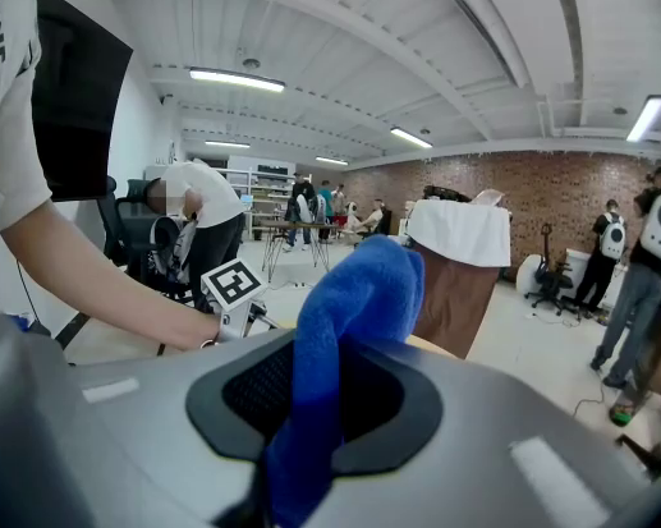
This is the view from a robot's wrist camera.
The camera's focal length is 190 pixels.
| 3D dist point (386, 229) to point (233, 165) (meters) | 4.42 |
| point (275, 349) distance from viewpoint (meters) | 0.08 |
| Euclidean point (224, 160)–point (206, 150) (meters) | 0.56 |
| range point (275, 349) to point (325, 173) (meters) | 5.78 |
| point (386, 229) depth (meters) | 4.97 |
